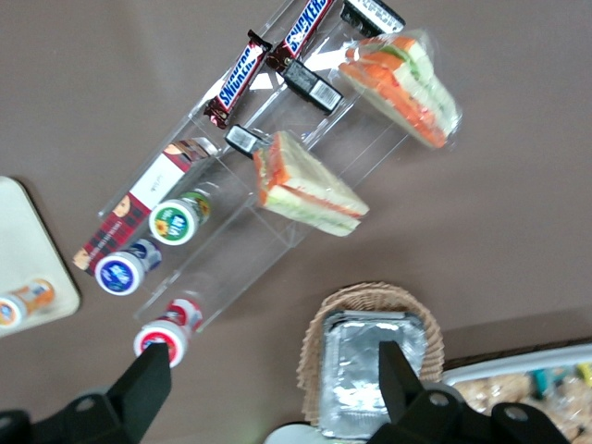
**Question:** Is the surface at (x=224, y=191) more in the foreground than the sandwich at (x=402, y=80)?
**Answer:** No.

